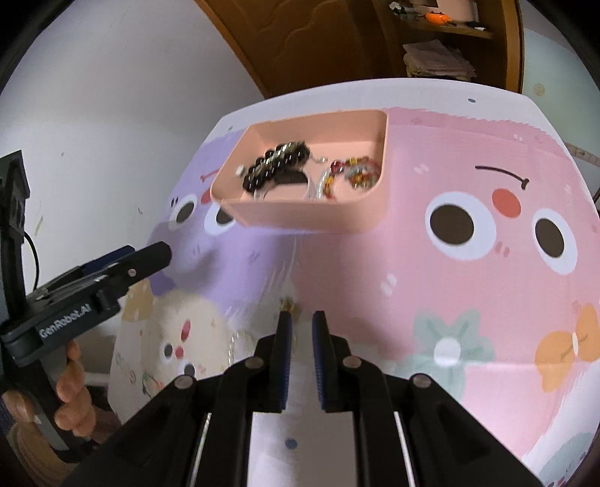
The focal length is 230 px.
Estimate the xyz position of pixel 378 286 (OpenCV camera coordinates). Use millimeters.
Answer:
(60, 22, 168)

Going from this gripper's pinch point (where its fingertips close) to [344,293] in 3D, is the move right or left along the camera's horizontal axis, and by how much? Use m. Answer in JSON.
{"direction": "right", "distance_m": 0.033}

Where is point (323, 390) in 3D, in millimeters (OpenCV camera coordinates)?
(8, 45, 69)

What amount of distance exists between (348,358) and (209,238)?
237 millimetres

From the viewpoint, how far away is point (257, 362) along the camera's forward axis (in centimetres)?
7.9

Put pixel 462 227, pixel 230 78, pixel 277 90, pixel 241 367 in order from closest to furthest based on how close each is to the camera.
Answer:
1. pixel 241 367
2. pixel 462 227
3. pixel 230 78
4. pixel 277 90

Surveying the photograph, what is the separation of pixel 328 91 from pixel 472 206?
12.34 inches

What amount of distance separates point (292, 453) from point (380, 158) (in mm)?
286

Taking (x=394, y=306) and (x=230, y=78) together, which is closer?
(x=394, y=306)

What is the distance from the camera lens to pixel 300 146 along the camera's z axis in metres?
0.227

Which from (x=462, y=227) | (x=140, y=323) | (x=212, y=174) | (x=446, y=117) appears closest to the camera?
(x=462, y=227)

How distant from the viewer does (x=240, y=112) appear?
0.415 meters

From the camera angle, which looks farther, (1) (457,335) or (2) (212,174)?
(2) (212,174)

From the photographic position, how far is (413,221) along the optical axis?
0.177 metres

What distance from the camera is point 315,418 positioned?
0.463 ft

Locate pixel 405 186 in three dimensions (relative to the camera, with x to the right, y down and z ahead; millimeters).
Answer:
(99, -68, 194)

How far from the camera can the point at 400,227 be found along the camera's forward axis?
18.0 cm

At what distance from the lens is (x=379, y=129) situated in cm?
20.9

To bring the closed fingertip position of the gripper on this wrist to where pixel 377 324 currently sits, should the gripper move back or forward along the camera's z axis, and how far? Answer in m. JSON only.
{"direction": "forward", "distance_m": 0.027}

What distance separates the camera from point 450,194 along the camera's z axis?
0.565 feet

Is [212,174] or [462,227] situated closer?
[462,227]

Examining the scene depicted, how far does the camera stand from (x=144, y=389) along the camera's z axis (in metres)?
0.212

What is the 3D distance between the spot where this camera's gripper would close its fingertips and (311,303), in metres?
0.054

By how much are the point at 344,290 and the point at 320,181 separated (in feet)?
0.375

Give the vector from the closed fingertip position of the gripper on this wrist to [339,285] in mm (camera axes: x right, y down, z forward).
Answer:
(30, -15, 51)

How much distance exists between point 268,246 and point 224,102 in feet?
3.870

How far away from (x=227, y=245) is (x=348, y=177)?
15.0 centimetres
